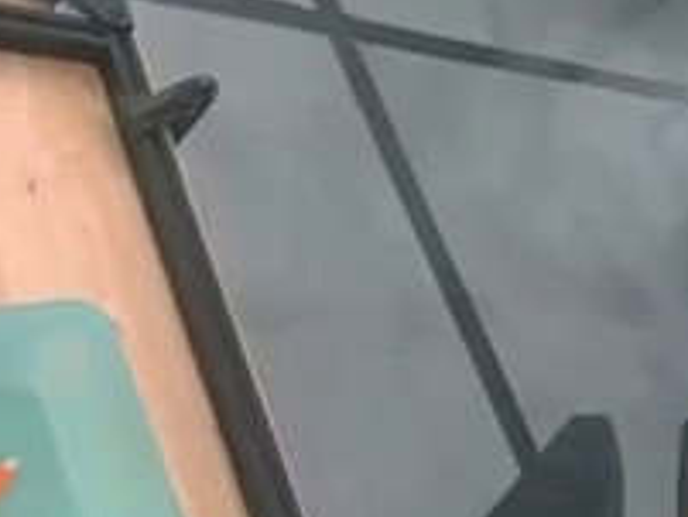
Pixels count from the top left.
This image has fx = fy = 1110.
Operator: Which one is closer up, the spot at <474, 128> or the spot at <289, 409>?
Options: the spot at <289, 409> | the spot at <474, 128>
Robot: the spot at <289, 409>
Operator: how far between the spot at <679, 289> and the spot at <474, 128>
Options: 0.8 feet | 0.5 feet | 2.4 feet | 1.4 feet
Robot: 2.4 feet
Operator: what is distance between the spot at <607, 241> and the spot at <604, 56>
Options: 1.7 feet | 1.1 feet | 4.4 feet | 2.7 feet
Robot: 2.7 feet
Operator: How far does the spot at <604, 56> lie from the point of view of this shot?
Options: 6.5 feet | 18.9 feet | 3.8 feet | 11.1 feet
Robot: 11.1 feet
Operator: What's the distance from my viewpoint to the spot at <580, 255>?
Options: 8.8 feet | 16.3 feet | 30.4 feet
Robot: 8.8 feet
